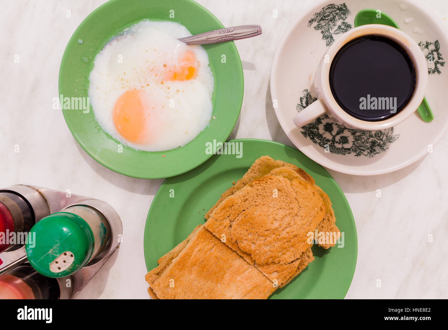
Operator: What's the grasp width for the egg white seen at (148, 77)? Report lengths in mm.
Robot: Width-wise, the egg white seen at (148, 77) comes in at 110 mm.
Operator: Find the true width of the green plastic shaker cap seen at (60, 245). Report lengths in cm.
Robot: Measured across, the green plastic shaker cap seen at (60, 245) comes to 4.6 cm.
